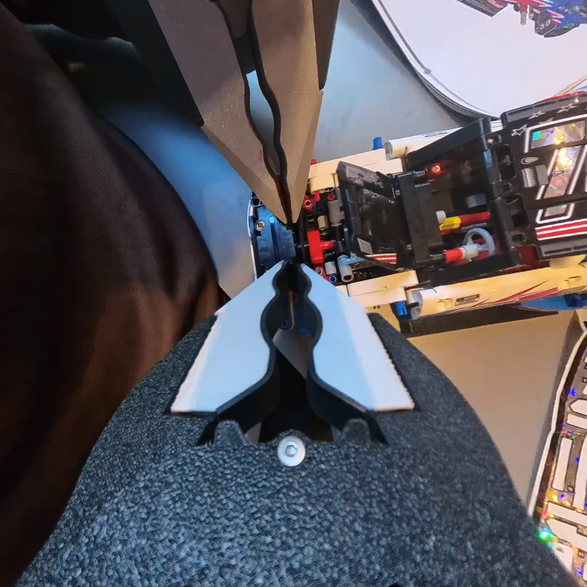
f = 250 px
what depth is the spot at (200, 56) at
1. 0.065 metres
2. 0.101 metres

2

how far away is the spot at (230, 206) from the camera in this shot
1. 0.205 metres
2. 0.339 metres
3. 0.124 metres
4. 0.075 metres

1

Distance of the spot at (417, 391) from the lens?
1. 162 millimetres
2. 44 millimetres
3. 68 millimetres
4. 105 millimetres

3

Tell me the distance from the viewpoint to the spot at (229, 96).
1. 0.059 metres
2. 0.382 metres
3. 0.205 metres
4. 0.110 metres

4

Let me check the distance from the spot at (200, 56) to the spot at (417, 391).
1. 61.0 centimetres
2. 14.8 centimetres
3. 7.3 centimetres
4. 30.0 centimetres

2

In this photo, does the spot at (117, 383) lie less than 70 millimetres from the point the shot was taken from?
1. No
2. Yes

1

